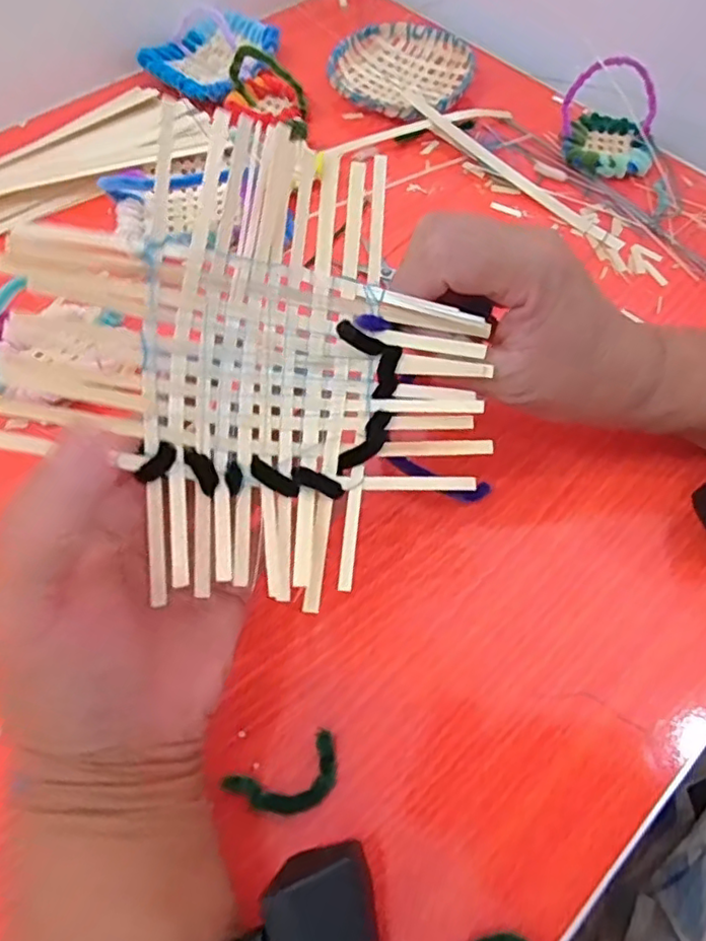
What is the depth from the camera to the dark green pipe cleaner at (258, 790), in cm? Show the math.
Edges: (220, 789), (333, 734)
Real span across the view ≈ 5.0 cm
Span in the image = √((333 - 220)² + (789 - 734)²) = 126 px
Focal length ≈ 620 px
Depth = focal length · real span / span in the image = 620 · 5.0 / 126 = 24.6 cm
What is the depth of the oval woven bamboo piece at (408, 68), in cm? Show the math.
Edges: (326, 70), (474, 70)
Real span across the view ≈ 11.7 cm
Span in the image = 474 - 326 = 148 px
Depth = focal length · real span / span in the image = 620 · 11.7 / 148 = 49.0 cm
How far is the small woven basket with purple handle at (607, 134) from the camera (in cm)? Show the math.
Edges: (610, 56), (610, 179)
Real span across the view ≈ 8.6 cm
Span in the image = 179 - 56 = 123 px
Depth = focal length · real span / span in the image = 620 · 8.6 / 123 = 43.3 cm
